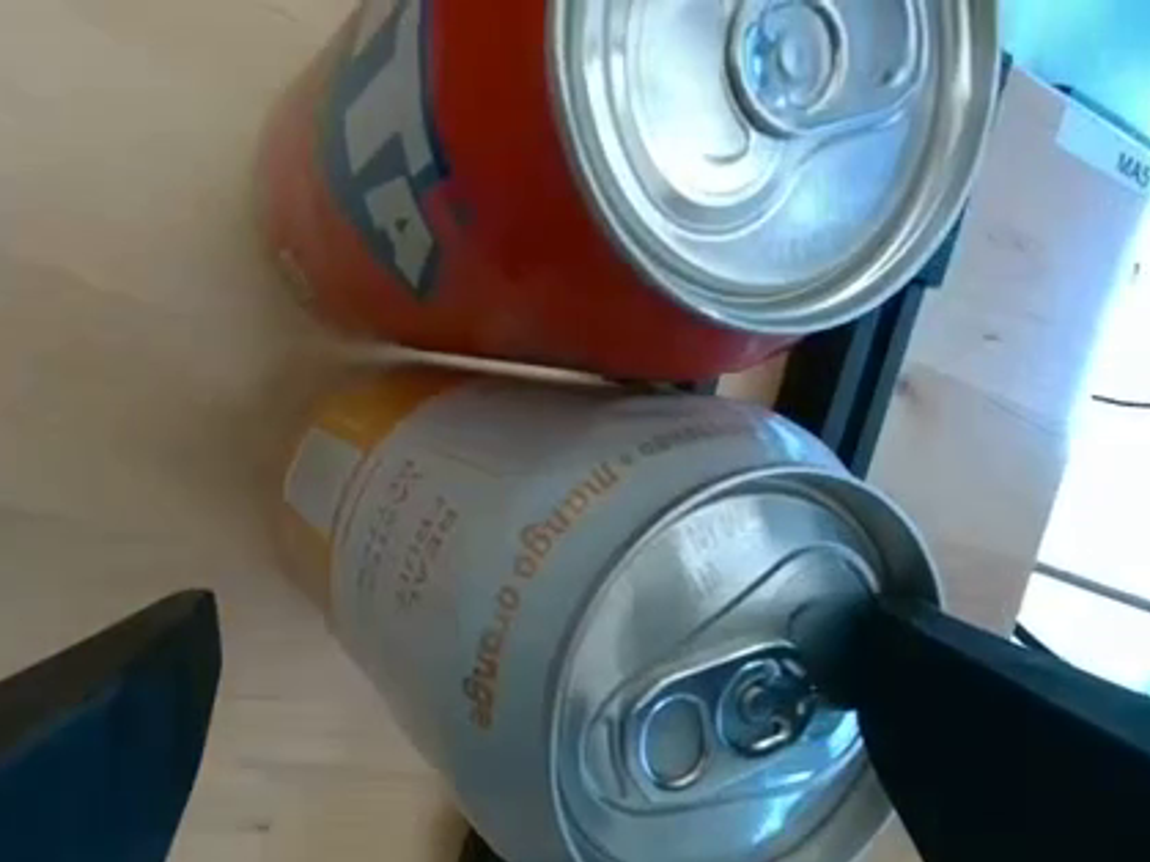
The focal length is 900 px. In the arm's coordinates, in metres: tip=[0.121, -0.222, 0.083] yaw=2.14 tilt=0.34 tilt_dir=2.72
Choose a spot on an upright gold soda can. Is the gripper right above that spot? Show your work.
Upright gold soda can: at (473, 561)
Spot straight below the gripper: (546, 651)
Offset right in the picture: about -0.009 m
Offset up in the picture: about 0.012 m
Picture right, in the arm's axes = (cos(yaw), sin(yaw)) = (cos(2.14), sin(2.14)) = (-0.539, 0.842)
Picture up, in the arm's axes = (-sin(yaw), cos(yaw)) = (-0.842, -0.539)
Move = offset right * picture right + offset up * picture up = -0.009 * (-0.539, 0.842) + 0.012 * (-0.842, -0.539) = (-0.005, -0.014) m
New position = tip + move = (0.121, -0.222) + (-0.005, -0.014) = (0.116, -0.236) m
Distance to move = sqrt((-0.005)^2 + (-0.014)^2) = 0.015 m
Lined up (within 0.02 m)? 0.015 < 0.02, so yes
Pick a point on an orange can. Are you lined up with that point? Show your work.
Orange can: at (676, 168)
Spot straight below the gripper: (546, 651)
Offset right in the picture: about 0.006 m
Offset up in the picture: about 0.053 m
Picture right, in the arm's axes = (cos(yaw), sin(yaw)) = (cos(2.14), sin(2.14)) = (-0.539, 0.842)
Picture up, in the arm's axes = (-sin(yaw), cos(yaw)) = (-0.842, -0.539)
Move = offset right * picture right + offset up * picture up = 0.006 * (-0.539, 0.842) + 0.053 * (-0.842, -0.539) = (-0.048, -0.024) m
New position = tip + move = (0.121, -0.222) + (-0.048, -0.024) = (0.073, -0.246) m
Distance to move = sqrt((-0.048)^2 + (-0.024)^2) = 0.054 m
Lined up (within 0.02 m)? 0.054 >= 0.02, so no
